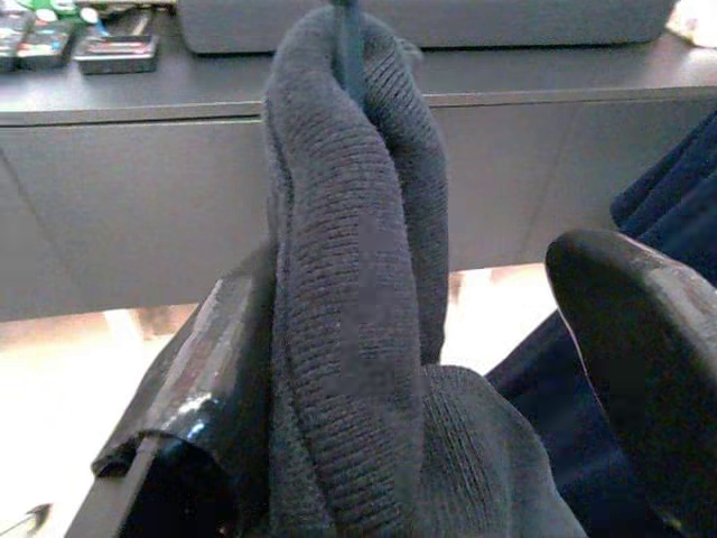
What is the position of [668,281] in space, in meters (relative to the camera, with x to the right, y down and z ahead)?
(0.048, 0.003, 0.070)

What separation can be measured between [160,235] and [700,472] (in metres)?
0.662

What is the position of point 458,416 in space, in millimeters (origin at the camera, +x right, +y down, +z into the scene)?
(20, 30, 88)

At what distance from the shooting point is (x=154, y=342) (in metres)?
0.941

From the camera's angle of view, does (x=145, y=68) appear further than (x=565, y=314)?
Yes

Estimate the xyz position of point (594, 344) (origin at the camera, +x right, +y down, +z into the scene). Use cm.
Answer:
(4.5, 1.6, 8.6)

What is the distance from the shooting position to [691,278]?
0.071m

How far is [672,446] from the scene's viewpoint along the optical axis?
0.067 metres

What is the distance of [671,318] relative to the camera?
0.065 metres

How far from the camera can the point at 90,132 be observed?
0.522m

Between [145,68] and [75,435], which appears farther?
[75,435]

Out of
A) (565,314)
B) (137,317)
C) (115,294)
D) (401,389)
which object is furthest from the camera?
(137,317)

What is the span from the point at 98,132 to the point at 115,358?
1.813ft

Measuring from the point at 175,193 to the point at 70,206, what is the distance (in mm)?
134

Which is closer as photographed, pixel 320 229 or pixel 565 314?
pixel 320 229

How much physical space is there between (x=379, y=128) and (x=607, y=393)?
0.066 meters

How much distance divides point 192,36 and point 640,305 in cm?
71.0

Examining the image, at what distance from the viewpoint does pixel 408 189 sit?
93mm

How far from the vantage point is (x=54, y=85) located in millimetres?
552

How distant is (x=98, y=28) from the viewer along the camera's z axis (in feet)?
2.181

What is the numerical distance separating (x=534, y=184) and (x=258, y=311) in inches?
28.64

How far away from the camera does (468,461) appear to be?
0.275ft

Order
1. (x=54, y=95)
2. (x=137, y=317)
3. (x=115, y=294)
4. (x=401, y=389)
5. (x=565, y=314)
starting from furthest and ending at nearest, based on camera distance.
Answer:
(x=137, y=317), (x=115, y=294), (x=54, y=95), (x=565, y=314), (x=401, y=389)
